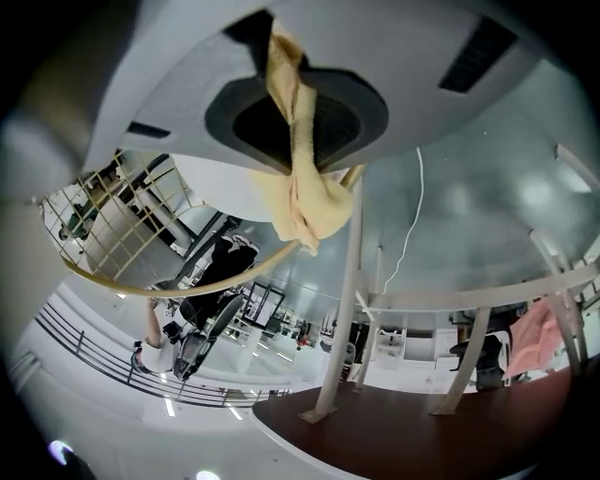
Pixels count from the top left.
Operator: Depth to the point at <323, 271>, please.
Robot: I'd estimate 129 centimeters.
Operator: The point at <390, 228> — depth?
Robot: It's about 65 centimeters away.
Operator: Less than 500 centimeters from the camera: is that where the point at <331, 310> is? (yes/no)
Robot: Yes.
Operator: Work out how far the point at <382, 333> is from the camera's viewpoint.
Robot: Close to 244 centimeters.
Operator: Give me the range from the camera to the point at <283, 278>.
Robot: Approximately 188 centimeters.
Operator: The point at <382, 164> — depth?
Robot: 44 centimeters or so.
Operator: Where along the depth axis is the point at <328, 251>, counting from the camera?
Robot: Depth: 101 centimeters.
